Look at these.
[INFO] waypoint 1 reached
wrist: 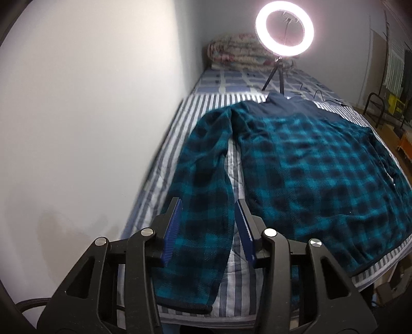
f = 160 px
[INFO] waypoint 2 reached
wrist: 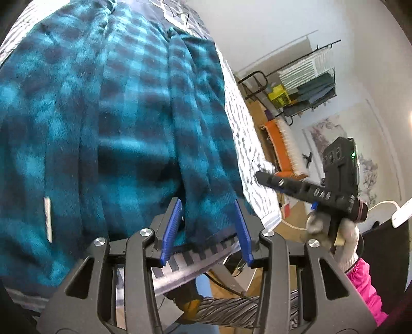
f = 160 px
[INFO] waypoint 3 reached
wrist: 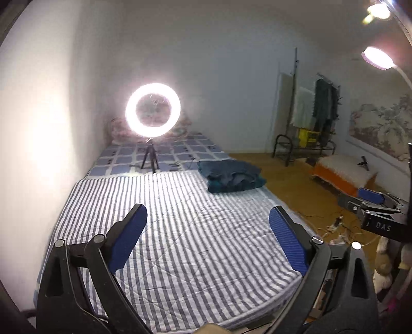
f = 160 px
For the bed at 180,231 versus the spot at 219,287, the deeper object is the bed at 180,231.
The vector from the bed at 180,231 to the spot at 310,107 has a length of 250.3 centimetres.
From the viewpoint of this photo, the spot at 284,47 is 181.6 centimetres away.
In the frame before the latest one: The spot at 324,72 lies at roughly 157.7 centimetres from the camera.
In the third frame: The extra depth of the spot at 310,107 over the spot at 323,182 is 32.8 centimetres.
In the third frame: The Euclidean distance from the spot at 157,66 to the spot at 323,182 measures 252.0 centimetres.
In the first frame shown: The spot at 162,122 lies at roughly 45.2 centimetres from the camera.
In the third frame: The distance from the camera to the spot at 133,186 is 70.4 centimetres.
